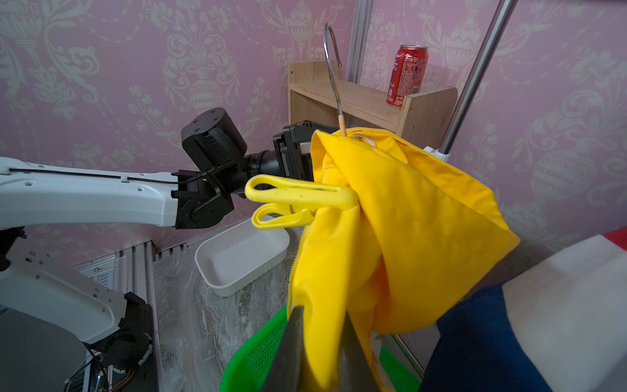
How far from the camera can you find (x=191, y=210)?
32.0cm

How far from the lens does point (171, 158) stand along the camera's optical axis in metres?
0.629

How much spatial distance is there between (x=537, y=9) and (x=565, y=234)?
0.395 meters

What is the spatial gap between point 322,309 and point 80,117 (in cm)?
68.1

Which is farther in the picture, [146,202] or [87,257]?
[87,257]

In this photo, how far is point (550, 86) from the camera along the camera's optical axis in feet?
1.321

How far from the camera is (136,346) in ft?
1.475

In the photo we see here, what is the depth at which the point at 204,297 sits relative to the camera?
0.602m

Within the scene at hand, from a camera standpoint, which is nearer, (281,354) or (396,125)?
(281,354)

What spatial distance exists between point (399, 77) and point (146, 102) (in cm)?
58.2

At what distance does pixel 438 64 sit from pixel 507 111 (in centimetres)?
19.4

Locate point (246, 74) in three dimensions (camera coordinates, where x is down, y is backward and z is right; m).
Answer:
(-0.313, -0.616, -0.183)

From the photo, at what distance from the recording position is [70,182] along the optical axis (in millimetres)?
253

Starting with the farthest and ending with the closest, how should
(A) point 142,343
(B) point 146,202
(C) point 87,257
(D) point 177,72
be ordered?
1. (C) point 87,257
2. (D) point 177,72
3. (A) point 142,343
4. (B) point 146,202

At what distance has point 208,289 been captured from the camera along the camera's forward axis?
0.621 metres

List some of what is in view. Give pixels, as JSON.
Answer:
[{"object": "yellow clothespin", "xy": [299, 198]}]

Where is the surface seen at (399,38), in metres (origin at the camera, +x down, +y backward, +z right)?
(-0.414, -0.625, 0.242)

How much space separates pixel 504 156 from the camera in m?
0.491
